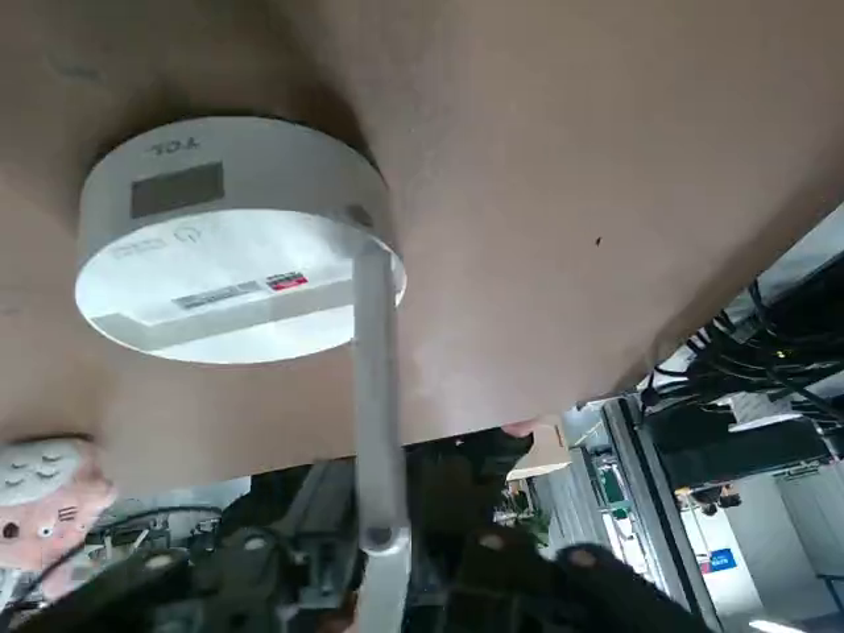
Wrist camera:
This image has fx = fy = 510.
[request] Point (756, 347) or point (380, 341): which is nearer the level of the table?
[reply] It's point (756, 347).
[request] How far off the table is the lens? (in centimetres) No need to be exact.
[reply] It's 13 centimetres up.
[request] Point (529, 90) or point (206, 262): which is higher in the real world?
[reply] It's point (206, 262).
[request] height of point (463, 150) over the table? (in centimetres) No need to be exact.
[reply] Its height is 0 centimetres.
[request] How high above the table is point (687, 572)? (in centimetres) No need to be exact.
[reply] Its height is 21 centimetres.
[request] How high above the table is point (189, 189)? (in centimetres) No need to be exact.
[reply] It's 3 centimetres up.
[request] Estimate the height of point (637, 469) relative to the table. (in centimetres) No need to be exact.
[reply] Its height is 9 centimetres.
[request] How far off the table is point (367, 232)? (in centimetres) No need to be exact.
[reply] It's 4 centimetres up.
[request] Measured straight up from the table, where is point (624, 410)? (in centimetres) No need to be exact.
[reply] It's 2 centimetres up.
